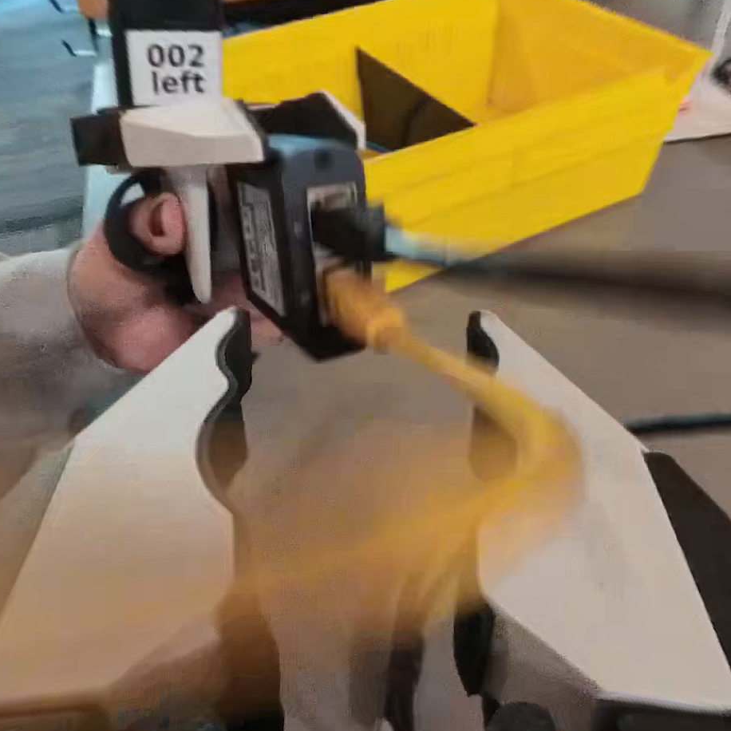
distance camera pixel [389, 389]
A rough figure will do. 36 cm
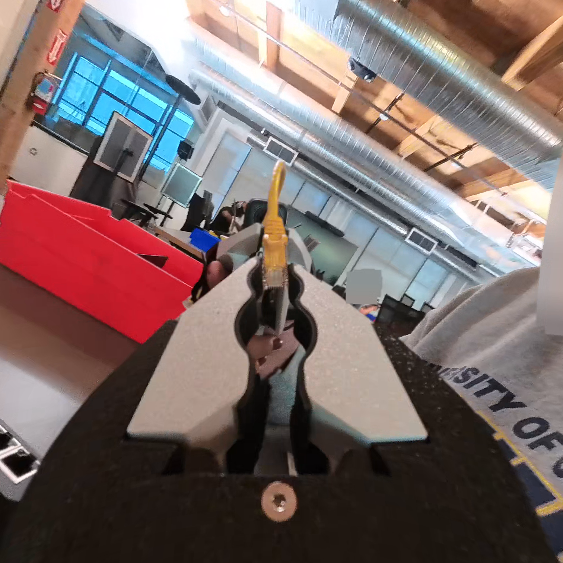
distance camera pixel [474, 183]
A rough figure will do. 472 cm
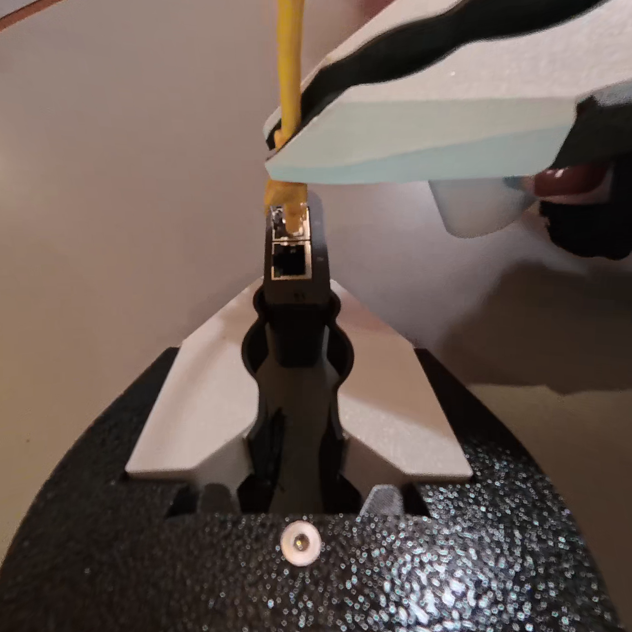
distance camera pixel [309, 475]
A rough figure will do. 13 cm
